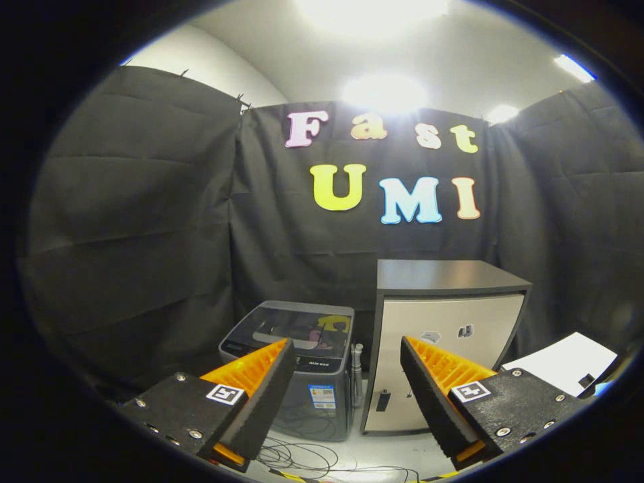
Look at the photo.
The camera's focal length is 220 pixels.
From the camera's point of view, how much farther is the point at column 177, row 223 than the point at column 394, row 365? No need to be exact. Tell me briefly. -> Around 40 cm deeper.
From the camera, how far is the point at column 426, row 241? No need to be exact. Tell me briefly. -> Roughly 113 cm from the viewpoint.
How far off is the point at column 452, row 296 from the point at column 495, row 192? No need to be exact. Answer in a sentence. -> My estimate is 113 cm.
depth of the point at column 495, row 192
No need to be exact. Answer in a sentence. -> The camera is 102 cm from the point at column 495, row 192.
